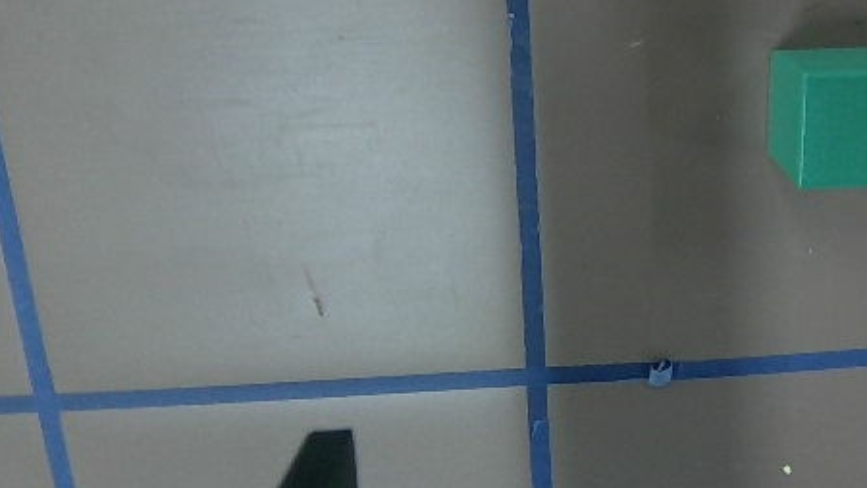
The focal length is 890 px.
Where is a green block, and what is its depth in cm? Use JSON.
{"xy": [844, 105], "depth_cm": 36.8}
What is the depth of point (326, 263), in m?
0.426
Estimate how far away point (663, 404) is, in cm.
45.3
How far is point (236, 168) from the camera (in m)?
0.412
